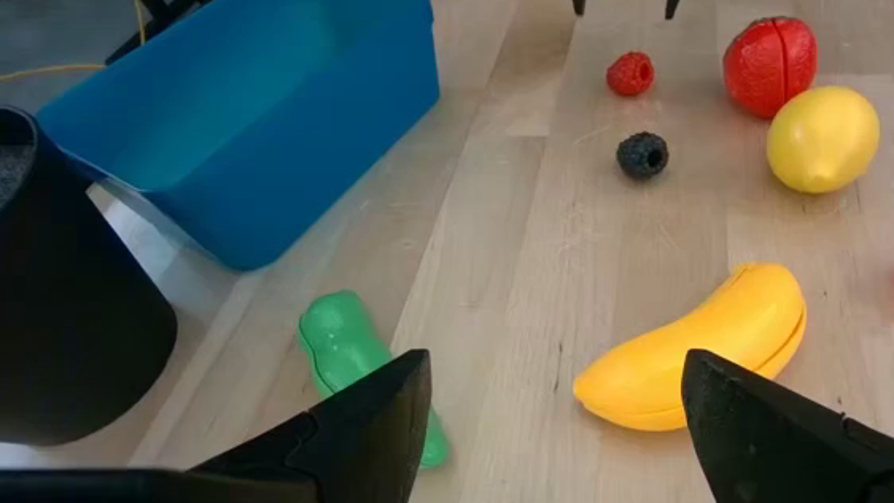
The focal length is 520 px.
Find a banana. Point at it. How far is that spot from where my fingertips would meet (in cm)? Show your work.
Where the fingertips would meet: at (561, 377), depth ≈ 11.0 cm
Banana: at (748, 323), depth ≈ 17.0 cm
Forward = object depth − fingertip depth = 17.0 − 11.0 = 6.0 cm
Right of the fingertips ≈ 6.7 cm
Down from the fingertips ≈ -0.7 cm
Total distance = √(forward² + right² + down²) = √(6.0² + 6.7² + (-0.7)²) = 9.0 cm
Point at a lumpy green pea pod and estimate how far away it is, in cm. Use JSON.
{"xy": [347, 352], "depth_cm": 18.8}
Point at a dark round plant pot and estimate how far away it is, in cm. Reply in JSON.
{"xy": [86, 312], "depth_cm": 19.1}
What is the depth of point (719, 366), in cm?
9.5
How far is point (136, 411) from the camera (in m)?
0.22
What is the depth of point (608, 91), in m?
0.30
